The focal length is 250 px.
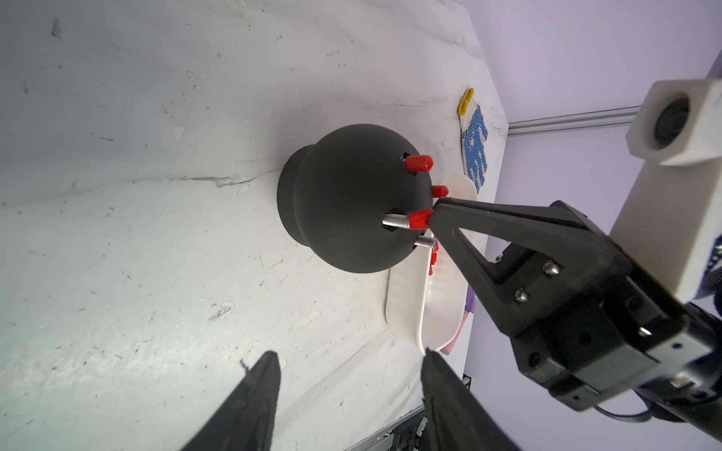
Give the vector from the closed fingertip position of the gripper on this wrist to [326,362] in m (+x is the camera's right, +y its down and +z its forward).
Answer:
(-0.033, 0.104, 0.204)

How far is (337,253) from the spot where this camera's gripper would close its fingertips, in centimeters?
9.5

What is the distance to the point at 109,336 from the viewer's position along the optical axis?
0.157 meters

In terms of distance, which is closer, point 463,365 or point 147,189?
point 147,189

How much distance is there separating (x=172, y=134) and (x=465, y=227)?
0.196 meters

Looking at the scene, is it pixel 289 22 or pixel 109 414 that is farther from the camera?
pixel 289 22

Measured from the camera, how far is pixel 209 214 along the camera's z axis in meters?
0.191

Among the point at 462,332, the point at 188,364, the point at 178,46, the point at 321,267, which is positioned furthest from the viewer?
the point at 462,332

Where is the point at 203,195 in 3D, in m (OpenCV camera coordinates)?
(-0.112, -0.019, 0.187)

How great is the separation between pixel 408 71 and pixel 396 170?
25.6 centimetres

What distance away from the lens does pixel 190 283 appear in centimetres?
18.7

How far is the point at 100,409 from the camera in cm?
15.7

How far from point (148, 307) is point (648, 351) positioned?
26.6 cm

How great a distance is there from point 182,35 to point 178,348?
20.4cm

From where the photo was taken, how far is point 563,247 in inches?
4.90

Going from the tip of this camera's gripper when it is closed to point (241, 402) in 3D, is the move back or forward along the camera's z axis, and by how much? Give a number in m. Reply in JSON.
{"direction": "back", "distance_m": 0.027}

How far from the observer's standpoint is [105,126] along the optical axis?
14.6 centimetres

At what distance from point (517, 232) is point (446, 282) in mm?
347

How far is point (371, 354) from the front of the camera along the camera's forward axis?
36.3 centimetres

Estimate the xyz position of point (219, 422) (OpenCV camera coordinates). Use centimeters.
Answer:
(-3.3, 4.6, 6.2)

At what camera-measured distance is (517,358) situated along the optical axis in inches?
5.48

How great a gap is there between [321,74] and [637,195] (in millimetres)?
251

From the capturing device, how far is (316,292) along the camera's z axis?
27.6cm

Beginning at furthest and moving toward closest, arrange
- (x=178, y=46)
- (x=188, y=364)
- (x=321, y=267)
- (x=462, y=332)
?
1. (x=462, y=332)
2. (x=321, y=267)
3. (x=188, y=364)
4. (x=178, y=46)

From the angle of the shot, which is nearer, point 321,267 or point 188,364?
point 188,364

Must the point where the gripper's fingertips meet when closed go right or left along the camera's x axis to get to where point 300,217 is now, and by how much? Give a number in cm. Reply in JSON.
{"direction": "left", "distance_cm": 4.1}

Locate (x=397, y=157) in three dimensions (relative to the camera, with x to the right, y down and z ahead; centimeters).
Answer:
(2.9, -4.2, 17.5)
